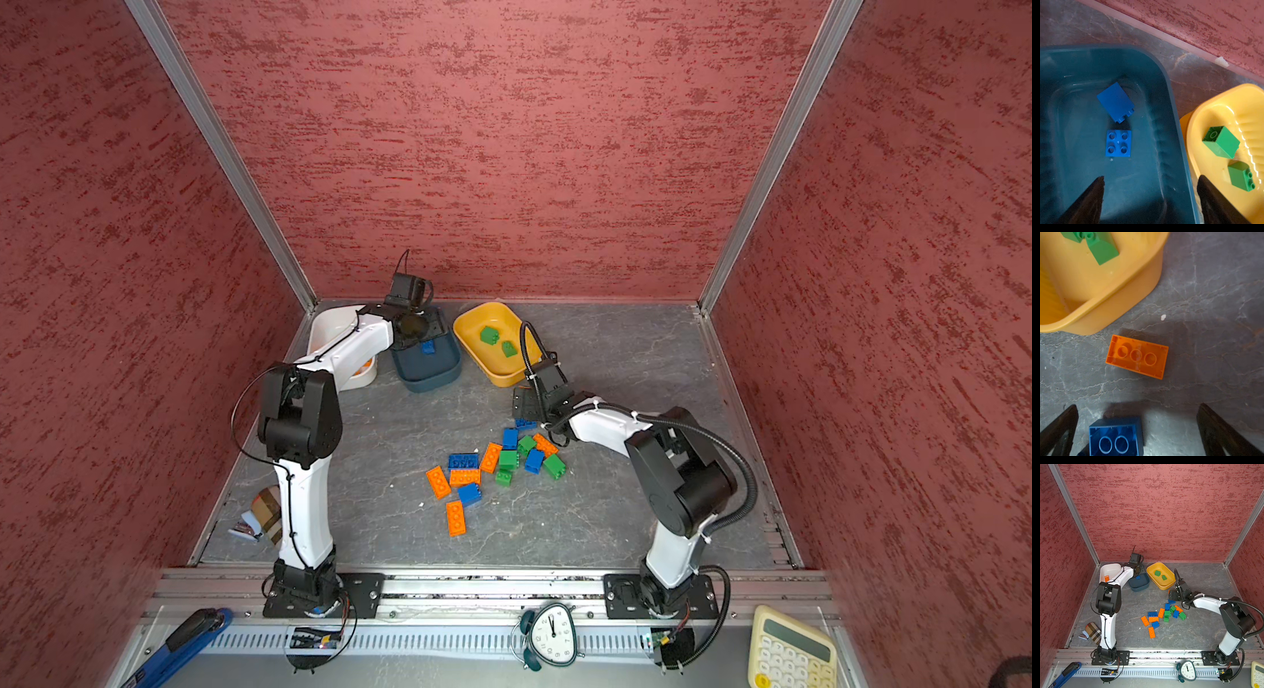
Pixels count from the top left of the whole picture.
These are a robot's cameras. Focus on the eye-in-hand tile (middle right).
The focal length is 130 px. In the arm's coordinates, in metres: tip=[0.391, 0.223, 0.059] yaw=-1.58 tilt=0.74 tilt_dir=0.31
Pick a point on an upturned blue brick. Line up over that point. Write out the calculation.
Upturned blue brick: pixel (1115, 437)
Going straight down, the gripper lands at: (1145, 399)
Gap right in the image ≈ -0.028 m
Gap up in the image ≈ -0.029 m
Image right, in the arm's axes = (cos(yaw), sin(yaw)) = (cos(-1.58), sin(-1.58)) = (-0.009, -1.000)
Image up, in the arm's axes = (-sin(yaw), cos(yaw)) = (1.000, -0.009)
Move = gap right × image right + gap up × image up = -0.028 × (-0.009, -1.000) + (-0.029) × (1.000, -0.009) = (-0.029, 0.028) m
New position = tip + move = (0.391, 0.223) + (-0.029, 0.028) = (0.362, 0.251) m
Length of the move = √((-0.029)² + 0.028²) = 0.040 m
Lined up before the move (within 0.02 m)? 0.040 ≥ 0.02, so no
